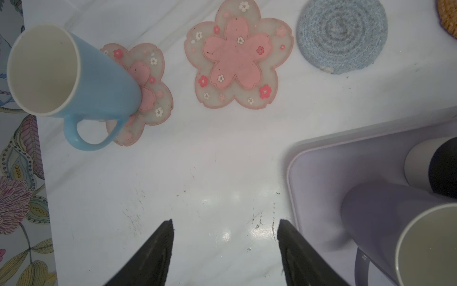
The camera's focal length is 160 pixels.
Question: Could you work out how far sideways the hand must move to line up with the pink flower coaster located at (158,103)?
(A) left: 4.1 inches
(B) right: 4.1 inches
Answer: A

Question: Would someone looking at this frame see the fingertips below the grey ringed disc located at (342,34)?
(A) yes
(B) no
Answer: A

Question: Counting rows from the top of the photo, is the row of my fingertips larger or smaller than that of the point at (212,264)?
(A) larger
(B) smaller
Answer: B

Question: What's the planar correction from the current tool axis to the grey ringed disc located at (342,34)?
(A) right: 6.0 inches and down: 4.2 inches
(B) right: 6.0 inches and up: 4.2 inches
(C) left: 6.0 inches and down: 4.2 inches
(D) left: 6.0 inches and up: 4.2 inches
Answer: B

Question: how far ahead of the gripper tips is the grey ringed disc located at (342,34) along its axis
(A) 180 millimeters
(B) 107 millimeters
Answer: A

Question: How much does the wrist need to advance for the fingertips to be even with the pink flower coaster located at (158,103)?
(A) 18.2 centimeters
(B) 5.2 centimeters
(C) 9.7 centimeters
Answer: A

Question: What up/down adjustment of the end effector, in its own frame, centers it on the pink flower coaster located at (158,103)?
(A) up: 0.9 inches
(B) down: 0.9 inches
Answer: A

